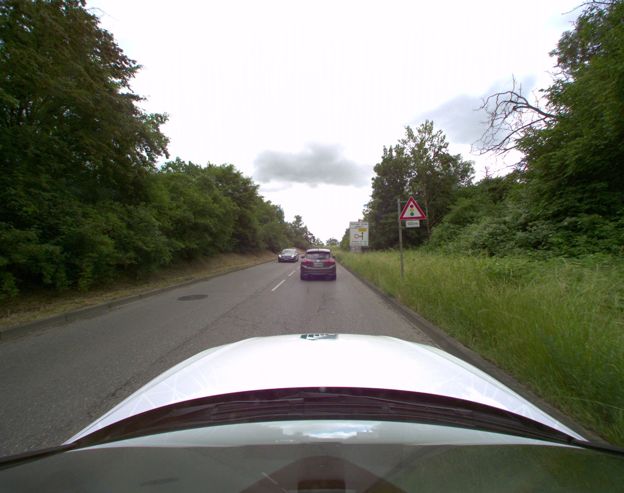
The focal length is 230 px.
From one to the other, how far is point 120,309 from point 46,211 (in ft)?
11.1

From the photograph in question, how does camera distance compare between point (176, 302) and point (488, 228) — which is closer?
point (176, 302)

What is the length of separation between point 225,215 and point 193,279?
16.9ft

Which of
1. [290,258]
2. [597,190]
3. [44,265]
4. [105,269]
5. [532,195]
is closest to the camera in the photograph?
[44,265]

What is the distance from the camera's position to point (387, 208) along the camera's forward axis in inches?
1268

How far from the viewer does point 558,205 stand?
9752mm

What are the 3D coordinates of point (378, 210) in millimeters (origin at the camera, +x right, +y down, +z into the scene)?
(8280, -4512, 30951)

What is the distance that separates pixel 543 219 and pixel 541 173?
6.83ft

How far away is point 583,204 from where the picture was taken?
963cm

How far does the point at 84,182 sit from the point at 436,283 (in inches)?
474

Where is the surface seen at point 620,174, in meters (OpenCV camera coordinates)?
(12.40, -2.84, 9.53)

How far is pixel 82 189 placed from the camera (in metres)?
8.12

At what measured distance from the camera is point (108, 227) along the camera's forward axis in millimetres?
7037

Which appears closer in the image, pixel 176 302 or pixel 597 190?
pixel 176 302

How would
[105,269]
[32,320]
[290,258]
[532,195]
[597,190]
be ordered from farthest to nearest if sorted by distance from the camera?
[290,258]
[532,195]
[597,190]
[105,269]
[32,320]

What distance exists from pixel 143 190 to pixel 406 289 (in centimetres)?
1112

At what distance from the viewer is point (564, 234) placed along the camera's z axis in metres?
9.15

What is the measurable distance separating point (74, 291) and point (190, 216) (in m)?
5.18

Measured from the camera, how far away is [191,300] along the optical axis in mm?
6893

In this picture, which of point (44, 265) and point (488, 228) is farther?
point (488, 228)

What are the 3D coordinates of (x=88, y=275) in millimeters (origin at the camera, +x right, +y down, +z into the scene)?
(-6595, 873, 6759)

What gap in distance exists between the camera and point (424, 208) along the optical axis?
28.3 meters

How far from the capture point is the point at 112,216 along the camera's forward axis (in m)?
7.94
